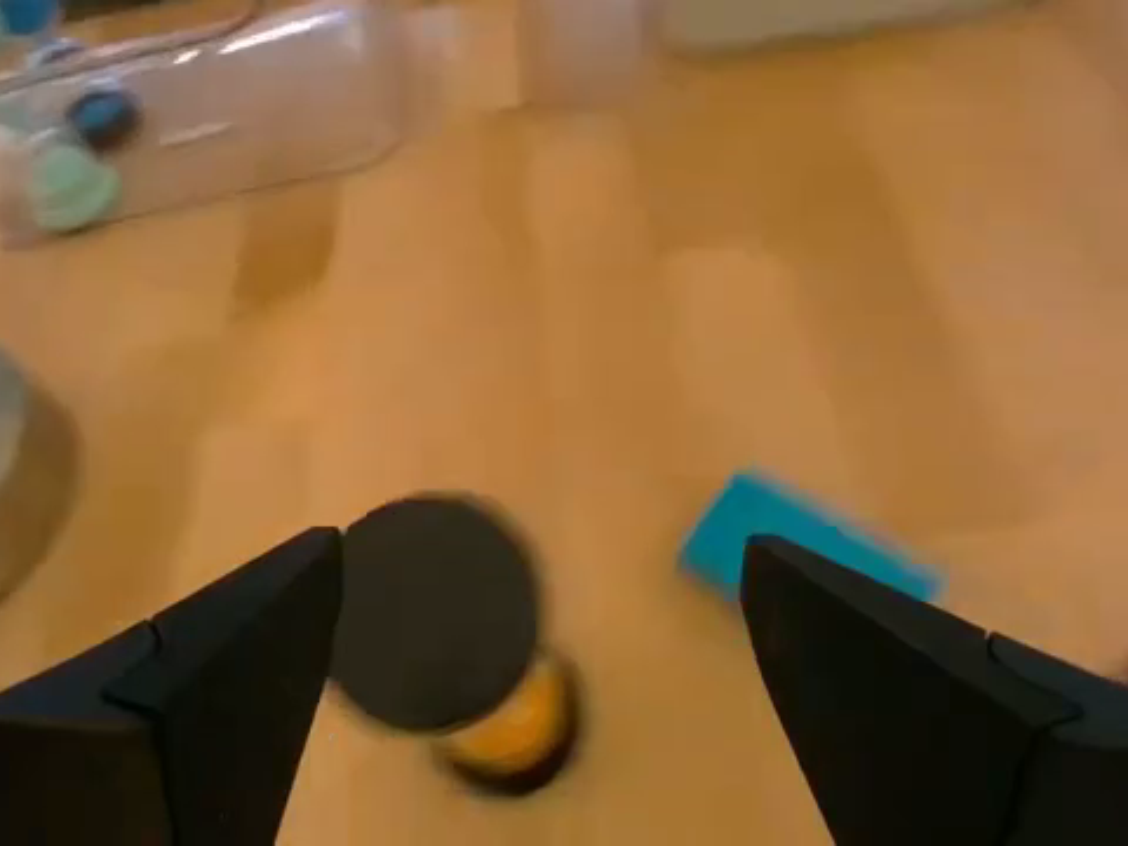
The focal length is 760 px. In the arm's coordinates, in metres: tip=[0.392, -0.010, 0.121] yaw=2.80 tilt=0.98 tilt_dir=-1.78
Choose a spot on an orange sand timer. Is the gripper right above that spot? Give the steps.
Orange sand timer: pixel (442, 635)
Where the gripper would land: (594, 760)
Offset right in the picture ≈ -0.021 m
Offset up in the picture ≈ 0.001 m
Picture right, in the arm's axes = (cos(yaw), sin(yaw)) = (cos(2.80), sin(2.80)) = (-0.942, 0.335)
Picture up, in the arm's axes = (-sin(yaw), cos(yaw)) = (-0.335, -0.942)
Move = offset right × picture right + offset up × picture up = -0.021 × (-0.942, 0.335) + 0.001 × (-0.335, -0.942) = (0.019, -0.008) m
Goal = tip + move = (0.392, -0.010) + (0.019, -0.008) = (0.411, -0.018) m
Distance to move = √(0.019² + (-0.008)²) = 0.021 m
Lined up (within 0.02 m)? 0.021 ≥ 0.02, so no
